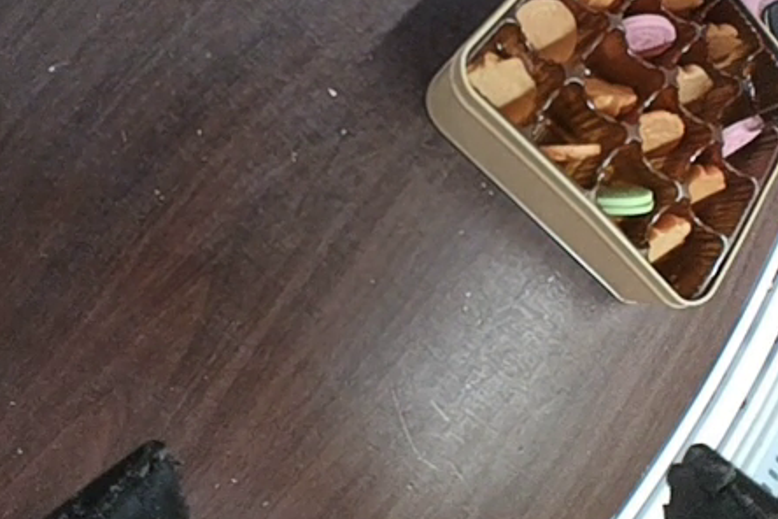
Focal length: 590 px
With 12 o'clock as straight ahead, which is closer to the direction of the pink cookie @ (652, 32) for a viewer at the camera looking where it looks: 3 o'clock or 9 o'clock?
3 o'clock
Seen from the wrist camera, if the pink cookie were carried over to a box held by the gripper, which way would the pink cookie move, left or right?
Left
